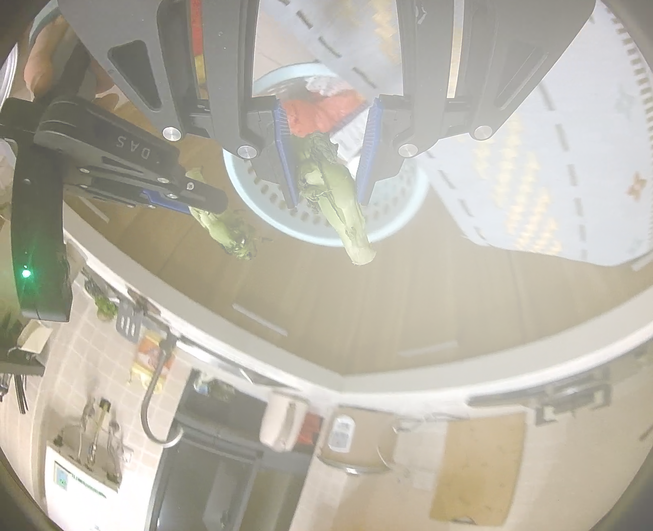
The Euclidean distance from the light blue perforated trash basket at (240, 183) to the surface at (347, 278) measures 49.3 cm.
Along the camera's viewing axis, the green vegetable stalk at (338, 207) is 11.9 cm out.
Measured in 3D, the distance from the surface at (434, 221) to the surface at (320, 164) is 65.6 cm.
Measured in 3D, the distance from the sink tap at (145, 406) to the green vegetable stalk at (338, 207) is 91.0 cm.
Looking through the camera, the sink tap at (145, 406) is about 56.4 cm away.
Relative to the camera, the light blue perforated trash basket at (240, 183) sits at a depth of 34.2 cm.
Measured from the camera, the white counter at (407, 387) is 43.2 cm away.
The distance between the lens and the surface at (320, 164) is 10.7 cm.
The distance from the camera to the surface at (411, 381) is 43.4 cm.
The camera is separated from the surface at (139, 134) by 8.6 cm.
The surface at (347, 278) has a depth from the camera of 76.4 cm.
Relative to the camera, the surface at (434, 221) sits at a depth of 67.8 cm.
